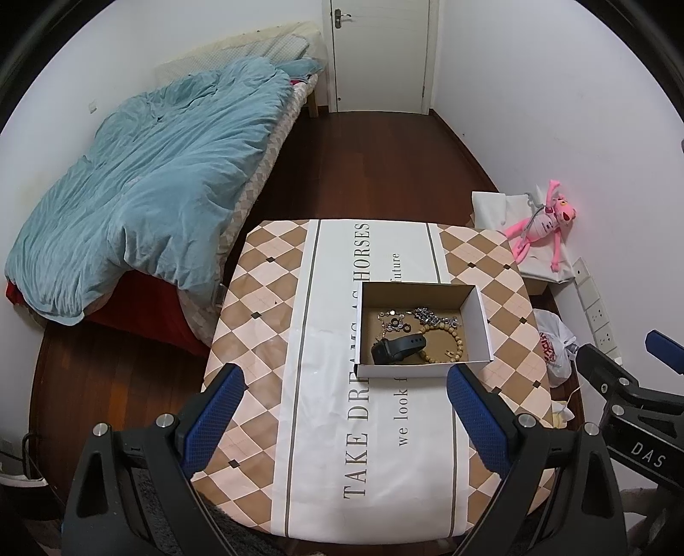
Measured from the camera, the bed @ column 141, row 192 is 379mm away.
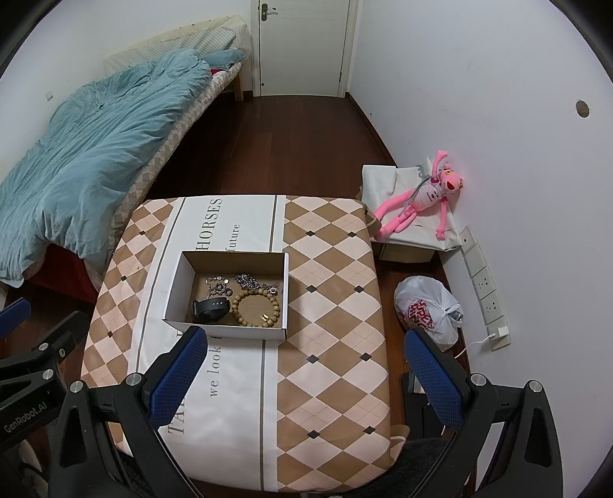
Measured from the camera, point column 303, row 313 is 378mm away.
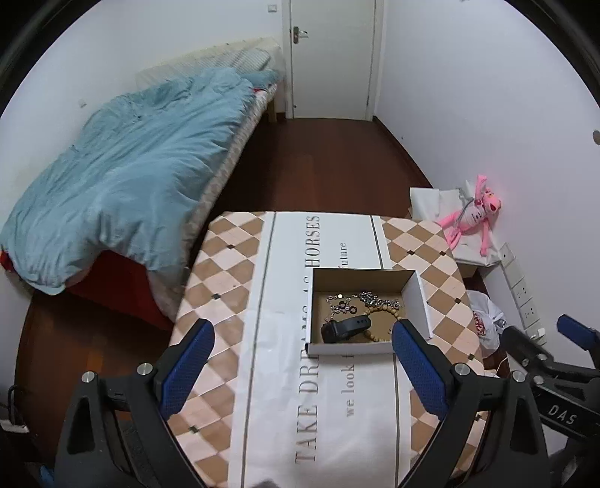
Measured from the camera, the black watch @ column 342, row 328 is 310mm away.
